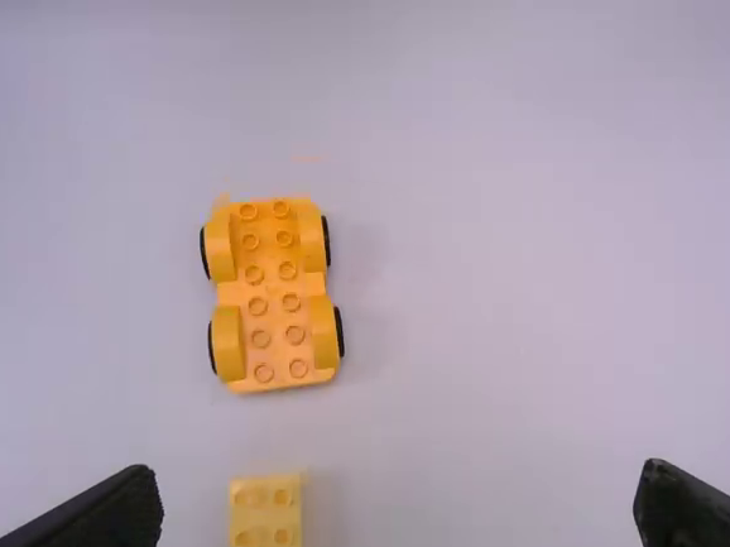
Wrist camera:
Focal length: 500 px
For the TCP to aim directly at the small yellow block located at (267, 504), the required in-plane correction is 57 millimetres left and 101 millimetres down.
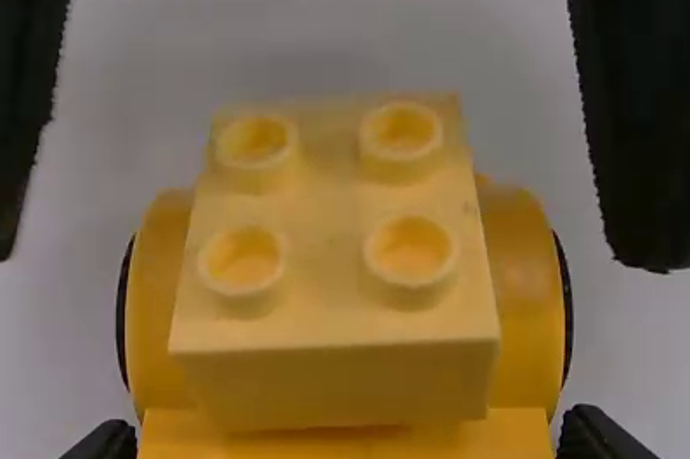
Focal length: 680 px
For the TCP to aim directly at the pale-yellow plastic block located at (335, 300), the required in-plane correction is 1 millimetre left and 35 millimetres up.
